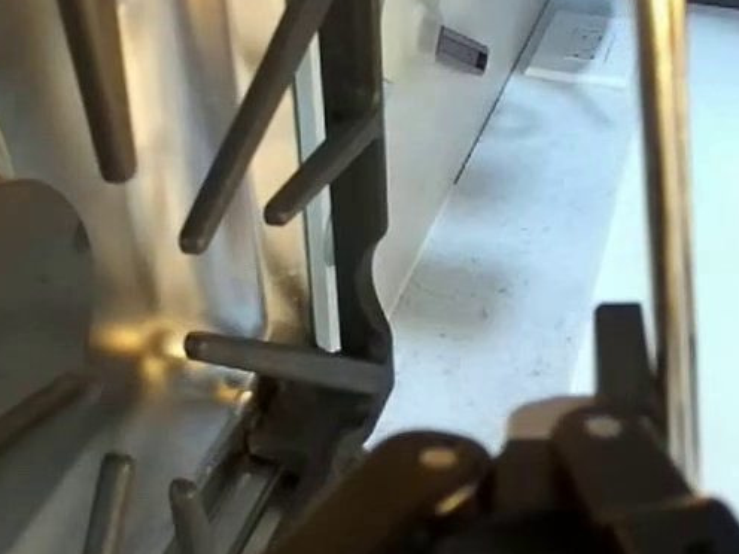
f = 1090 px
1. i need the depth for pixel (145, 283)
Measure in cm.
35.5
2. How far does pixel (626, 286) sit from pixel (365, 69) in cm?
31.4
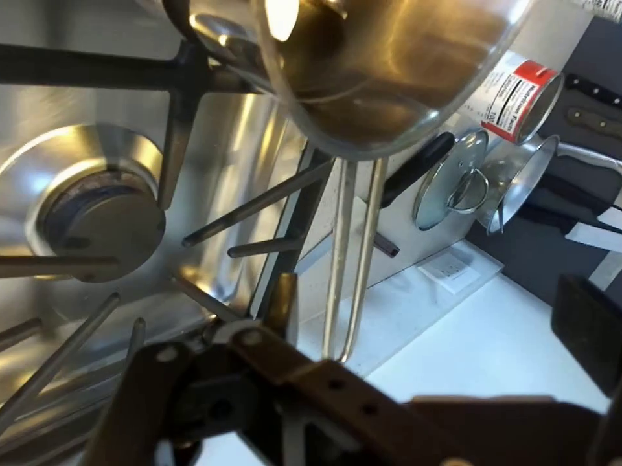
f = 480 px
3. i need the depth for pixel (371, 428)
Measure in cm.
7.9
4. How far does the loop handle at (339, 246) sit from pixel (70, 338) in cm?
16.6
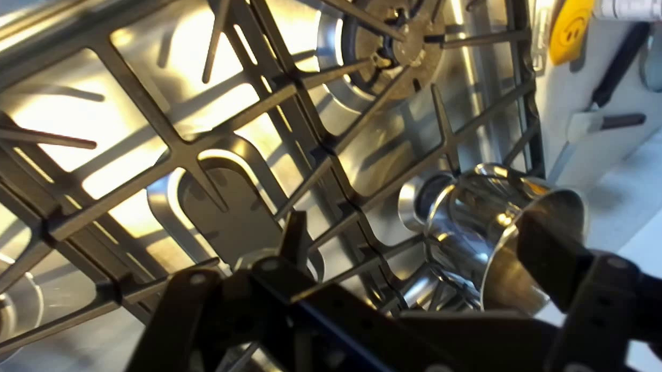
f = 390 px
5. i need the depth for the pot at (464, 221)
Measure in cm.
43.5
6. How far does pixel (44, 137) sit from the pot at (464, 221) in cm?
39.0
